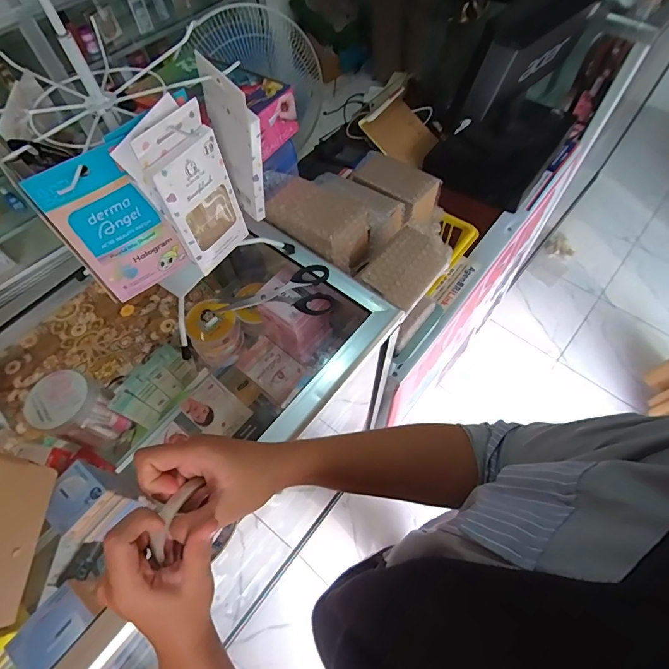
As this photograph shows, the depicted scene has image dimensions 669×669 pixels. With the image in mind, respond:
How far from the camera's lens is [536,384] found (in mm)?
1607

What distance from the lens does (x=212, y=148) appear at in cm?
33.1

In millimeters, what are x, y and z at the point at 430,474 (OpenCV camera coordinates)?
(95, 140, 390)

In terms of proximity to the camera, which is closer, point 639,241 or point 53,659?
point 53,659

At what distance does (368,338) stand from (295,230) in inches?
7.25

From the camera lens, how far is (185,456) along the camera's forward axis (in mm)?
311

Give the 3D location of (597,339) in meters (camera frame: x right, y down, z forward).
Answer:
(1.005, 0.020, 1.495)

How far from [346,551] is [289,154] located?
1.190m

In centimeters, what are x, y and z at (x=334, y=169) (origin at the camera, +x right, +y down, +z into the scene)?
(0.1, -37.2, 88.3)

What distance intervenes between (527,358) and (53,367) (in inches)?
74.48

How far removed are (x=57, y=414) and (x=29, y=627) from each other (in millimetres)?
237

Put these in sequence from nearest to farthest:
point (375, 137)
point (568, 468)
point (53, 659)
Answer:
point (568, 468) < point (53, 659) < point (375, 137)

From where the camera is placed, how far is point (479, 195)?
0.865 metres

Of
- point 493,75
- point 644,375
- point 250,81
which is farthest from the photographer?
point 644,375

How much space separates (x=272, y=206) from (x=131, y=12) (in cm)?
150.2

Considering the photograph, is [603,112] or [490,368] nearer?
[603,112]

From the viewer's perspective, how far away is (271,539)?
4.156 ft

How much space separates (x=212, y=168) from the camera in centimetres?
34.0

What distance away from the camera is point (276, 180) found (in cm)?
57.8

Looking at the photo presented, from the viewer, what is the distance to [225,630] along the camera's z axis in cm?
101.0

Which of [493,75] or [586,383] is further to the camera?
[586,383]

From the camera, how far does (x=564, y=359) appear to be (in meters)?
1.482

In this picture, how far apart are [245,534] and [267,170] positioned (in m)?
1.138
